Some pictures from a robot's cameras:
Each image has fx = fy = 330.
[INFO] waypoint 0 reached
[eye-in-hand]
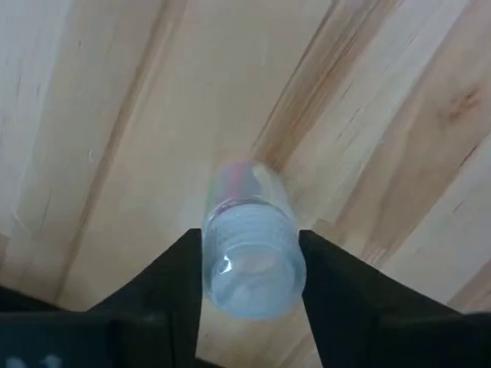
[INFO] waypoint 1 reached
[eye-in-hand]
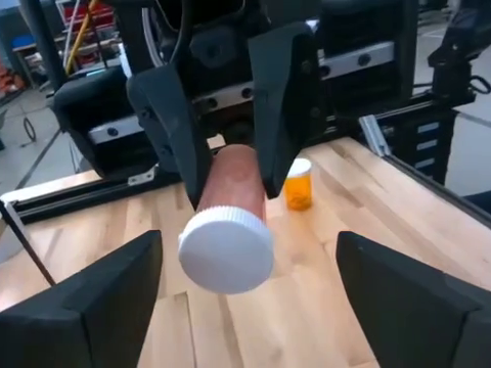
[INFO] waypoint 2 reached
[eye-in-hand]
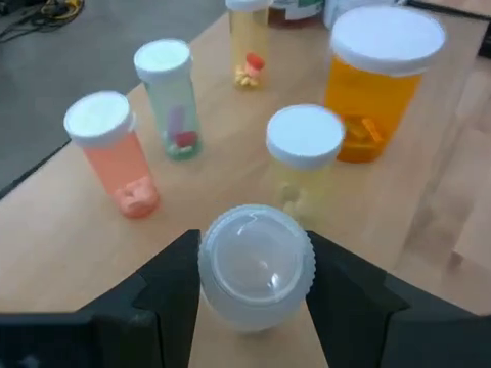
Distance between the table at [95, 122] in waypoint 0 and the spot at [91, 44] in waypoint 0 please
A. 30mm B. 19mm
A
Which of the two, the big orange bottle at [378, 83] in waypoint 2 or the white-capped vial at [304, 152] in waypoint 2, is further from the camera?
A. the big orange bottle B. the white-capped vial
A
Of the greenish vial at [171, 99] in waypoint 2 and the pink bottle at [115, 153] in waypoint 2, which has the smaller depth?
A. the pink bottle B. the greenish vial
A
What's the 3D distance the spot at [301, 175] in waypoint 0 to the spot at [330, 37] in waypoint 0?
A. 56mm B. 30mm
A
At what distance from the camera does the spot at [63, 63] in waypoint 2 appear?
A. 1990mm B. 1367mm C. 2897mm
A
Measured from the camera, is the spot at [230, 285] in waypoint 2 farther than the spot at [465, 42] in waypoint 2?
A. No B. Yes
A
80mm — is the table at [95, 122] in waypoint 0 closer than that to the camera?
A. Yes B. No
B
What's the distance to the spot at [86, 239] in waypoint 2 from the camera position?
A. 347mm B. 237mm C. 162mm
C
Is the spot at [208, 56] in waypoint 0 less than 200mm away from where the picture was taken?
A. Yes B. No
A
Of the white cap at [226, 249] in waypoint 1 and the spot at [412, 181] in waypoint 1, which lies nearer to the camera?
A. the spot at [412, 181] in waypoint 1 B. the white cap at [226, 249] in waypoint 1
B
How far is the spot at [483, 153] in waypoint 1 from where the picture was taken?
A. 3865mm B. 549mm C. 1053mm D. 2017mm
D
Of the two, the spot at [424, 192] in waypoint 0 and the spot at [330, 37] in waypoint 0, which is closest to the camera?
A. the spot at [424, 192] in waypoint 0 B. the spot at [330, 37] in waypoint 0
B
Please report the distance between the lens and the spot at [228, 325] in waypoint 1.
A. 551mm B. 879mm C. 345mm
C
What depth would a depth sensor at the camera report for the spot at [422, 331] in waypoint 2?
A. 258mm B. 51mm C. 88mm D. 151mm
B
